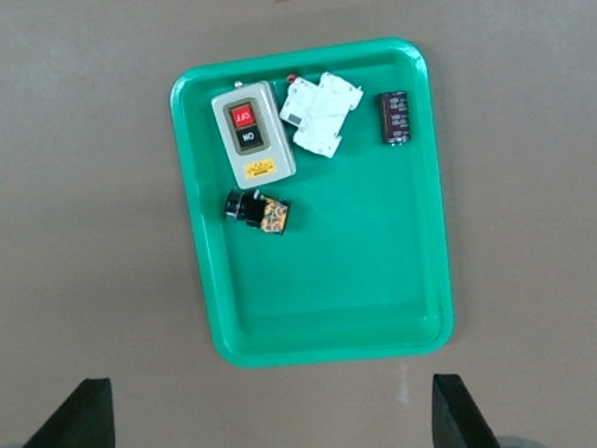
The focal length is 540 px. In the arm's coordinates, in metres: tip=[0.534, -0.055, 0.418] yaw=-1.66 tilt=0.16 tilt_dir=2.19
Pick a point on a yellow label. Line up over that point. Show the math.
Yellow label: at (260, 168)
Where the gripper would land: (347, 164)
Gap right in the image ≈ -0.084 m
Gap up in the image ≈ 0.005 m
Image right, in the arm's axes = (cos(yaw), sin(yaw)) = (cos(-1.66), sin(-1.66)) = (-0.089, -0.996)
Image up, in the arm's axes = (-sin(yaw), cos(yaw)) = (0.996, -0.089)
Move = gap right × image right + gap up × image up = -0.084 × (-0.089, -0.996) + 0.005 × (0.996, -0.089) = (0.012, 0.083) m
Goal = tip + move = (0.534, -0.055) + (0.012, 0.083) = (0.546, 0.028) m
Distance to move = √(0.012² + 0.083²) = 0.084 m
Lined up before moving (within 0.02 m)? 0.084 ≥ 0.02, so no
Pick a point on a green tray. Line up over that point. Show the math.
Green tray: at (353, 284)
Where the gripper would land: (347, 164)
Gap right in the image ≈ 0.006 m
Gap up in the image ≈ -0.133 m
Image right, in the arm's axes = (cos(yaw), sin(yaw)) = (cos(-1.66), sin(-1.66)) = (-0.089, -0.996)
Image up, in the arm's axes = (-sin(yaw), cos(yaw)) = (0.996, -0.089)
Move = gap right × image right + gap up × image up = 0.006 × (-0.089, -0.996) + (-0.133) × (0.996, -0.089) = (-0.133, 0.006) m
Goal = tip + move = (0.534, -0.055) + (-0.133, 0.006) = (0.401, -0.049) m
Distance to move = √((-0.133)² + 0.006²) = 0.133 m
Lined up before moving (within 0.02 m)? 0.133 ≥ 0.02, so no
